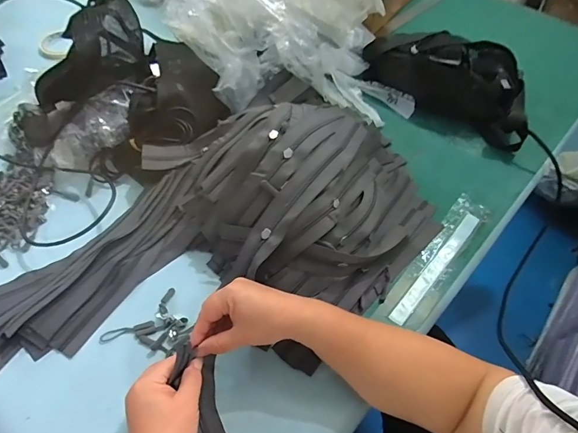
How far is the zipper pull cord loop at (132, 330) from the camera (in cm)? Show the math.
Endpoints: (98, 341), (156, 326)
Real size ~ 7.4 cm
Apparent size = sqrt((156 - 98)**2 + (341 - 326)**2) = 60 px
Focal length ~ 370 px
Distance = focal length * real size / apparent size = 370 * 7.4 / 60 = 45.6 cm
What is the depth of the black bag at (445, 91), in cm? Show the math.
Endpoints: (364, 49), (529, 133)
Real size ~ 32.4 cm
Apparent size = sqrt((529 - 364)**2 + (133 - 49)**2) = 185 px
Distance = focal length * real size / apparent size = 370 * 32.4 / 185 = 64.8 cm
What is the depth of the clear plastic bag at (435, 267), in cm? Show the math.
Endpoints: (481, 205), (393, 323)
Real size ~ 20.3 cm
Apparent size = sqrt((481 - 393)**2 + (323 - 205)**2) = 147 px
Distance = focal length * real size / apparent size = 370 * 20.3 / 147 = 51.1 cm
